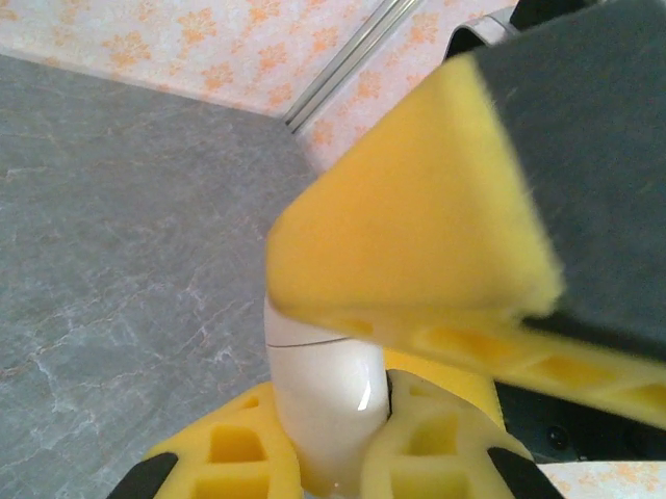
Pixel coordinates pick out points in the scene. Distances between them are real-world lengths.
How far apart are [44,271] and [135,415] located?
0.448 ft

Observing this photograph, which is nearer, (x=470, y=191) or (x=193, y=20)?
(x=470, y=191)

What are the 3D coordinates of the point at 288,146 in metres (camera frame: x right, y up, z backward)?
(-0.070, 0.186, -0.728)

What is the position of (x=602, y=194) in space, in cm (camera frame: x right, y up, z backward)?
(2.7, 0.5, -4.0)

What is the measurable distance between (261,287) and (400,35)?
0.49 metres

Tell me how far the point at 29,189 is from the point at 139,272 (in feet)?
0.38

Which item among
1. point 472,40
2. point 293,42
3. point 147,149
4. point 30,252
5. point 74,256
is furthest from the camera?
point 293,42

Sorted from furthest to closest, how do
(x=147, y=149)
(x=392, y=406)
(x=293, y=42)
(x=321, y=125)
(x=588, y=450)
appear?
(x=321, y=125) → (x=293, y=42) → (x=147, y=149) → (x=588, y=450) → (x=392, y=406)

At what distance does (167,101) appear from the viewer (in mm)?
558

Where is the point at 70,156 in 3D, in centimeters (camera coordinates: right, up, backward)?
(-25.6, 9.3, -40.3)

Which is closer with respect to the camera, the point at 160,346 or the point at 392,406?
the point at 392,406

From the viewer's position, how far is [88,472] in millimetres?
275

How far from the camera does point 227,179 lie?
1.824 ft

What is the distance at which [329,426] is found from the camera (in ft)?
0.22

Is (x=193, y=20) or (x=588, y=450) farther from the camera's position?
(x=193, y=20)

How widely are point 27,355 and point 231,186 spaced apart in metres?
0.32

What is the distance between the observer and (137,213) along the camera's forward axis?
1.384 ft

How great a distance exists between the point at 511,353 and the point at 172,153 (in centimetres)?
52.5

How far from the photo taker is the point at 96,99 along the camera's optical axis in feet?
1.54

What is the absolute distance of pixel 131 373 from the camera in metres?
0.33

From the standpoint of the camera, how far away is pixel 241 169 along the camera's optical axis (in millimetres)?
592

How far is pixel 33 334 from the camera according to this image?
11.70 inches

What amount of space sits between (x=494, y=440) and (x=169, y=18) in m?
0.58
